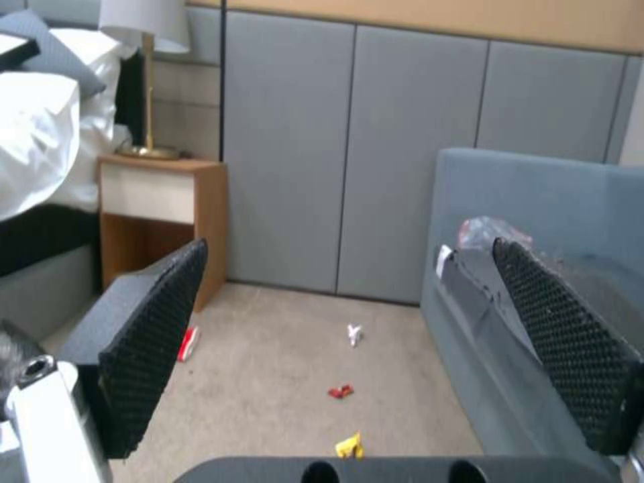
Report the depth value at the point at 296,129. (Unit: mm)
approximately 1459 millimeters
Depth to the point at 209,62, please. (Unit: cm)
approximately 143.2 centimeters
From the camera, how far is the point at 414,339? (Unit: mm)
approximately 1305 millimeters
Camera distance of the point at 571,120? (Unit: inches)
approximately 54.9 inches
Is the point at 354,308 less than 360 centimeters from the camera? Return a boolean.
true
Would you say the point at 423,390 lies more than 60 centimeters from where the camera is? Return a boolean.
true
